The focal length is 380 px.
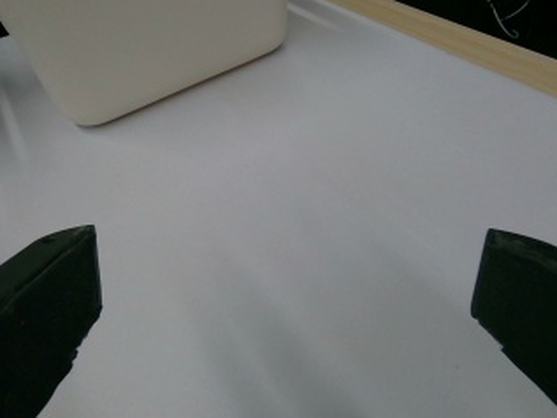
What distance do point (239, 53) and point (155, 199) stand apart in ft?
0.592

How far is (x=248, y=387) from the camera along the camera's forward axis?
19.0 cm

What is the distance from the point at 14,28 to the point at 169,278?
21.0cm

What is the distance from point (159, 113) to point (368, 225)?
0.716 ft

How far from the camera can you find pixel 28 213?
0.276 m

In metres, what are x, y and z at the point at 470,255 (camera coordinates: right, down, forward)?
(0.112, 0.027, 0.233)

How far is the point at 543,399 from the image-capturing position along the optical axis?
0.183m

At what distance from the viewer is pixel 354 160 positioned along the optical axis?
0.293m

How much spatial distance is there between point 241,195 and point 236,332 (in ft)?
0.334

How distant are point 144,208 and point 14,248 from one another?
95 mm

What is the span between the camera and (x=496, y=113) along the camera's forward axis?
32.1 centimetres

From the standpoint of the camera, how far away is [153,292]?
0.747 ft

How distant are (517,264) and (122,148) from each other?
1.005 ft

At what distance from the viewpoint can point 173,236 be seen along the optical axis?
25.5 cm

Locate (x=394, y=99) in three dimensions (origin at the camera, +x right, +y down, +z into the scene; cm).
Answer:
(10.0, -9.6, 34.2)

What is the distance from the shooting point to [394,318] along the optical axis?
21.1 cm

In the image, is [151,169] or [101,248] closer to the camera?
[101,248]

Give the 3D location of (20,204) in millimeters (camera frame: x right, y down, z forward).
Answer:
(-203, -3, 283)

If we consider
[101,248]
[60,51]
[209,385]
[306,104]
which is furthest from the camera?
[306,104]

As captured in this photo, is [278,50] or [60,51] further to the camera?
[278,50]

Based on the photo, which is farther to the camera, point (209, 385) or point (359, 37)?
point (359, 37)

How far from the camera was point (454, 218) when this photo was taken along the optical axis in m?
0.253

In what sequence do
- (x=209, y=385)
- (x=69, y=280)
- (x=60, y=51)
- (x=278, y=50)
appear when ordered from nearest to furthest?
(x=69, y=280)
(x=209, y=385)
(x=60, y=51)
(x=278, y=50)
